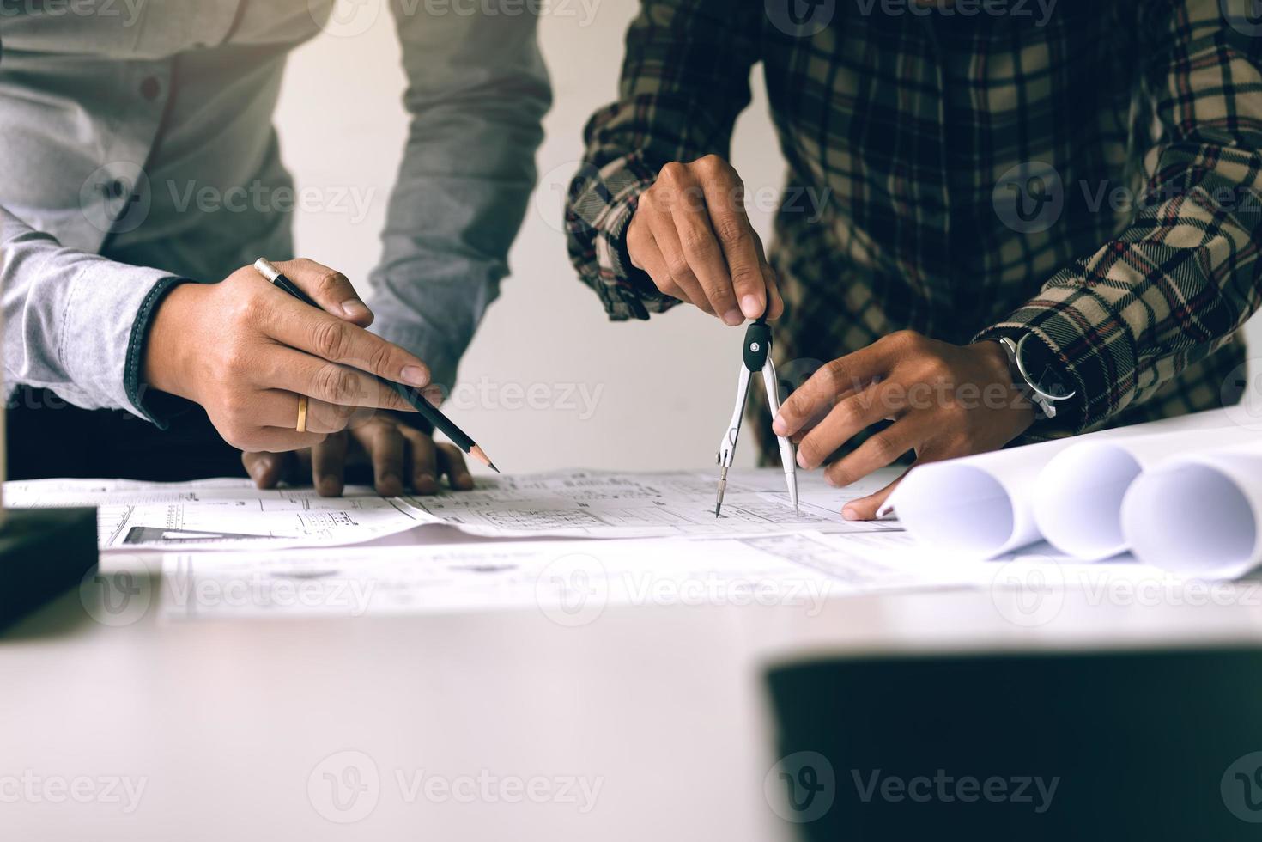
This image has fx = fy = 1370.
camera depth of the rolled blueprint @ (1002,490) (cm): 58
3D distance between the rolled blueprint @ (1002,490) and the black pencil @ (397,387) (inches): 11
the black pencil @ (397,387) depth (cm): 66
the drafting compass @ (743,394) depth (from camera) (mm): 690
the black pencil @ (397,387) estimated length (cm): 15
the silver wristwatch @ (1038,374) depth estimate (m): 0.73
